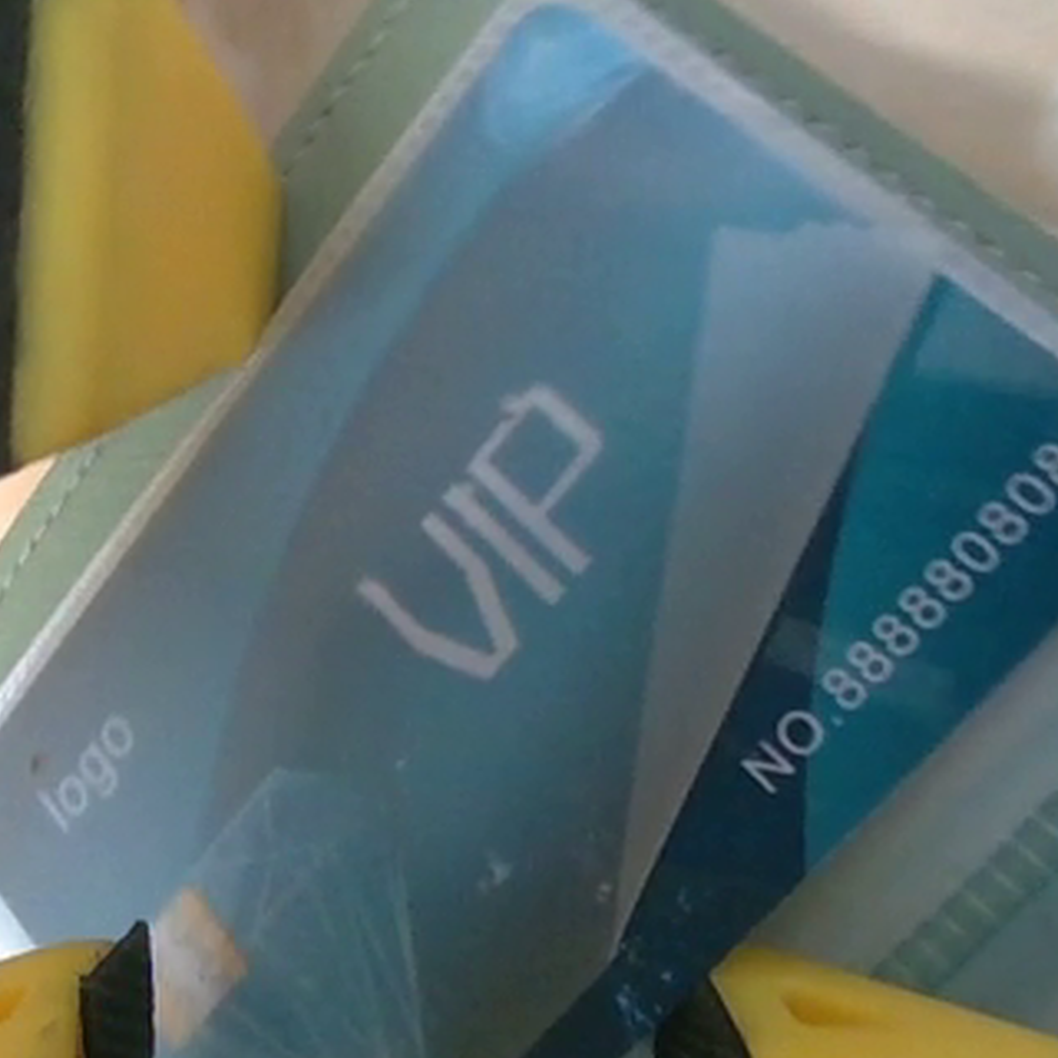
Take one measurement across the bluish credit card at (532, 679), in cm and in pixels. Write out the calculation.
Real span ~ 5.6 cm
Endpoints: (239, 397), (770, 909)
Span in pixels = sqrt((770 - 239)**2 + (909 - 397)**2) = 738 px
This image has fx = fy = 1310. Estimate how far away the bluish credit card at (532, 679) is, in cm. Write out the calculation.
Depth = focal length * real span / span in pixels = 1310 * 5.6 / 738 = 9.9 cm
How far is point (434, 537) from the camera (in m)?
0.098
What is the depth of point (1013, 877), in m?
0.089
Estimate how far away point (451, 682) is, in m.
0.097
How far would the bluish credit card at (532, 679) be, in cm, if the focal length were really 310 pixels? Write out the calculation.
Depth = focal length * real span / span in pixels = 310 * 5.6 / 738 = 2.4 cm
